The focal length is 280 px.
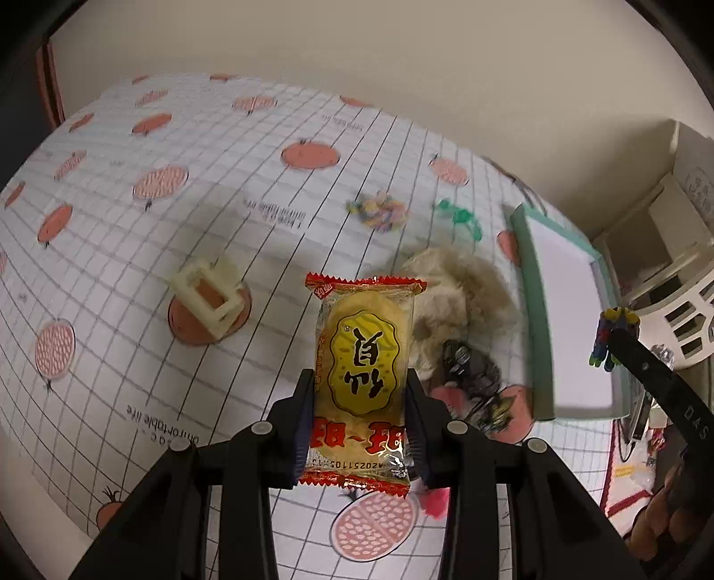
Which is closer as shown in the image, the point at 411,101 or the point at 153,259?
the point at 153,259

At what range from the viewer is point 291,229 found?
24.2 cm

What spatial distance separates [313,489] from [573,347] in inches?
13.67

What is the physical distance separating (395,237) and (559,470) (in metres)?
0.247

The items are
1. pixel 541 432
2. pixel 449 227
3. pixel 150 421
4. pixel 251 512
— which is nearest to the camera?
pixel 251 512

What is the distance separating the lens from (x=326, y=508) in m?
0.157

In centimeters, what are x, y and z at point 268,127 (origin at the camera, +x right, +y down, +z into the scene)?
(-12.0, -24.5, 30.3)

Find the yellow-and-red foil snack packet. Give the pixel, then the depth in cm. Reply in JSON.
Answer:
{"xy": [363, 374], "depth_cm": 10.5}

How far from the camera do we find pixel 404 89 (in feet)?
1.291

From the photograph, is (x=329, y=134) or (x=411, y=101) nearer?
(x=329, y=134)

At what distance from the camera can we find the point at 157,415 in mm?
151

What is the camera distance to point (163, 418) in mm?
152

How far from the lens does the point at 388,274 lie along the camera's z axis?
247mm

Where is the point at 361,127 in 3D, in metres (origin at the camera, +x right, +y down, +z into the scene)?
(0.008, -0.268, 0.347)

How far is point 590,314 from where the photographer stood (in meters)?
0.314

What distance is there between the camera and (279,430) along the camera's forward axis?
0.077m

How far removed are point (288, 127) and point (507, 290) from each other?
342 mm

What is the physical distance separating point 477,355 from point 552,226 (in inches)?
12.26
